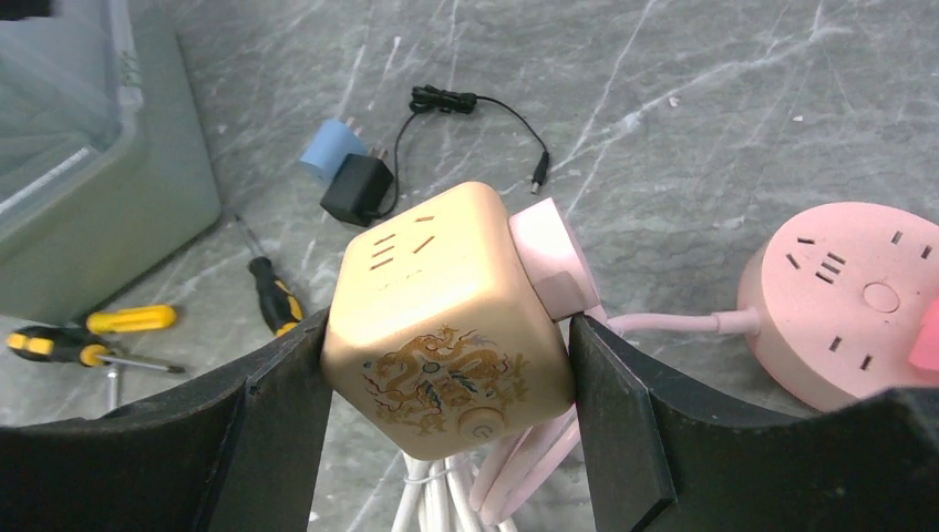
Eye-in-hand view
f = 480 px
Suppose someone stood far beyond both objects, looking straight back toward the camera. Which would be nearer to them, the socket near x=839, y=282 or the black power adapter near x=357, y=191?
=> The black power adapter.
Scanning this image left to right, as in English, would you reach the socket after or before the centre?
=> After.
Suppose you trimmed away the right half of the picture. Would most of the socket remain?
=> No.
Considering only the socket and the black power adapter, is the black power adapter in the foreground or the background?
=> The background.
